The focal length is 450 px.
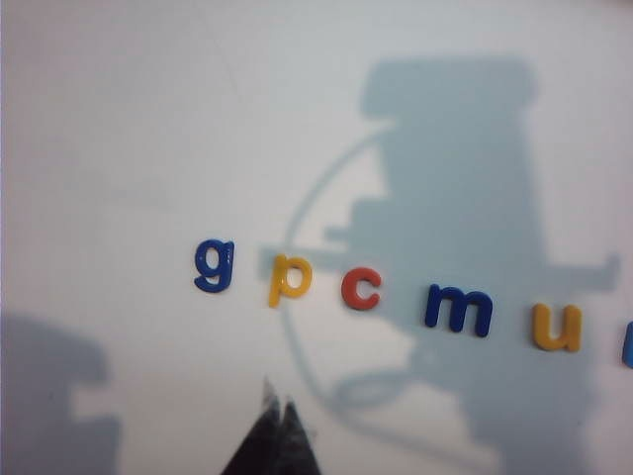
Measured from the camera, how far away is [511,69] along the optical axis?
234mm

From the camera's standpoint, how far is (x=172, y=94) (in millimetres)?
275

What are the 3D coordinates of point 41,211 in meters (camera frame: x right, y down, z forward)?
(-0.187, -0.017, 0.300)

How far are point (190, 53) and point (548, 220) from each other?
22.4 cm

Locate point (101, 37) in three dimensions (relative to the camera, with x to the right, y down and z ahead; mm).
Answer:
(-139, -125, 284)

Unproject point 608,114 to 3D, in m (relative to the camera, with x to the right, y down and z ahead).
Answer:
(0.143, -0.061, 0.226)

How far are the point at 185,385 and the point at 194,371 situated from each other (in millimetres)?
11

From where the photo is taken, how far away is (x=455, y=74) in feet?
0.788

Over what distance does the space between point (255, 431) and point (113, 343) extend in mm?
247

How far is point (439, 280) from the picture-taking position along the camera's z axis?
0.815 ft

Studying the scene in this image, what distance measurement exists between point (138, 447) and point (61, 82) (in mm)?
243

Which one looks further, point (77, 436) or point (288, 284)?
point (77, 436)

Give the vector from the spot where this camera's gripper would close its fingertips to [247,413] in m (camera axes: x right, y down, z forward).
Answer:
(-0.037, 0.072, 0.183)

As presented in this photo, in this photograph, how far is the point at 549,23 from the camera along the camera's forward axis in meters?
0.229

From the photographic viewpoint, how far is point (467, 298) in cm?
24.1

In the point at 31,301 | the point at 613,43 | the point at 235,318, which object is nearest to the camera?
the point at 613,43

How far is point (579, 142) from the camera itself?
9.03 inches

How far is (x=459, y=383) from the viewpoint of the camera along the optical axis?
0.250m

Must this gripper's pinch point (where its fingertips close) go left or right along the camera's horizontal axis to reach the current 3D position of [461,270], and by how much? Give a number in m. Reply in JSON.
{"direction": "right", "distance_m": 0.085}

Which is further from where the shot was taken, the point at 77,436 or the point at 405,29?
the point at 77,436

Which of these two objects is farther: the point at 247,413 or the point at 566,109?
the point at 247,413

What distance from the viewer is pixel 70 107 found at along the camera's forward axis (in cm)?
29.1

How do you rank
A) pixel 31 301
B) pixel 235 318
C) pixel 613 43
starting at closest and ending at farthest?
pixel 613 43, pixel 235 318, pixel 31 301

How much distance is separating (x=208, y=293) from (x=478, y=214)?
165 millimetres

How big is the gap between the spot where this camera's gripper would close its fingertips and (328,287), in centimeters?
16.7

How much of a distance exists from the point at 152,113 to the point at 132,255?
9.0cm

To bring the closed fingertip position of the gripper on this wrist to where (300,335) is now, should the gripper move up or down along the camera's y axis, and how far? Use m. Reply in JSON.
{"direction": "down", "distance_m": 0.022}
